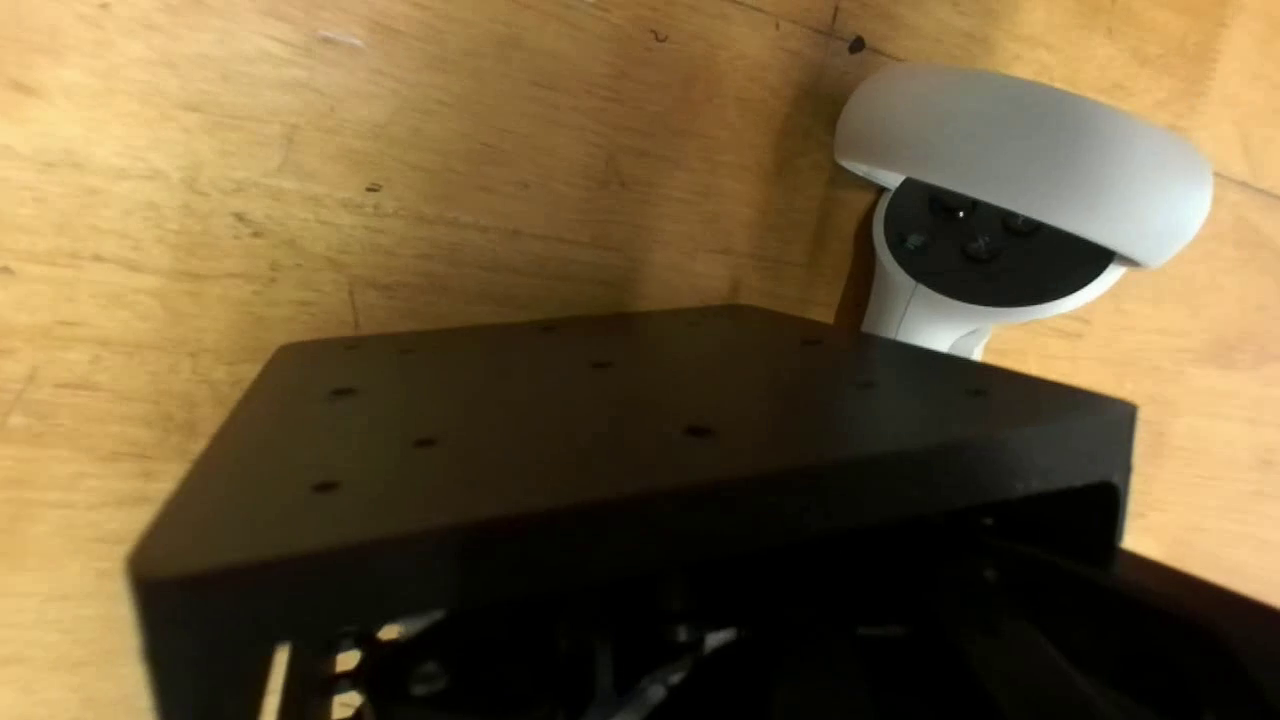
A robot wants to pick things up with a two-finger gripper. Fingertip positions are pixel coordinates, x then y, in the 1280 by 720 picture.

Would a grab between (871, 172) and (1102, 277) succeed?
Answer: No

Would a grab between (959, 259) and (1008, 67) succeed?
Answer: Yes

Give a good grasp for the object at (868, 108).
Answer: [[964, 275], [1051, 81]]

